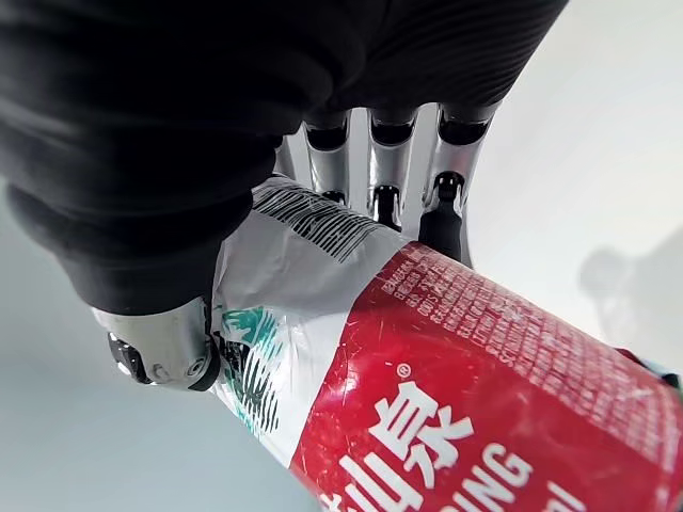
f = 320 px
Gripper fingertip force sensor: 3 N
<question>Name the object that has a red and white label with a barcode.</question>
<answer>a bottle</answer>
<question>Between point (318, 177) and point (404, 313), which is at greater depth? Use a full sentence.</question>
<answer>Of the pair point (318, 177) and point (404, 313), the one farther out is point (318, 177).</answer>
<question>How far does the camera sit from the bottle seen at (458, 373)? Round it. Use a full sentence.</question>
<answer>The bottle seen at (458, 373) is at a depth of 7 centimeters.</answer>
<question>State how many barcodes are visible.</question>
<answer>one</answer>
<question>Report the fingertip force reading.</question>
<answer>3 N</answer>
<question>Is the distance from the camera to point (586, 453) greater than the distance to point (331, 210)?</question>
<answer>No.</answer>
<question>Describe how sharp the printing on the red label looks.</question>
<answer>The large white characters are fairly clear, while the small print is blurrier, especially toward the right edge.</answer>
